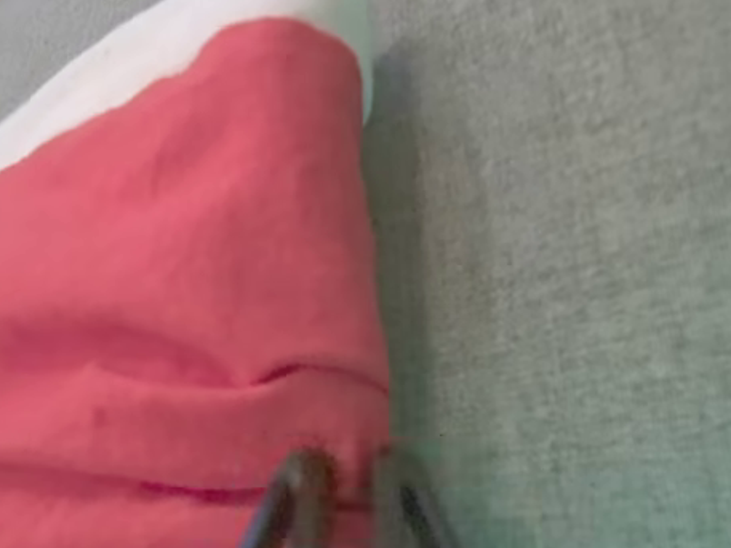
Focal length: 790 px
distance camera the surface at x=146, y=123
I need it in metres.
0.121
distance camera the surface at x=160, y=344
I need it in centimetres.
10.4
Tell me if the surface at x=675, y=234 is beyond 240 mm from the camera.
no
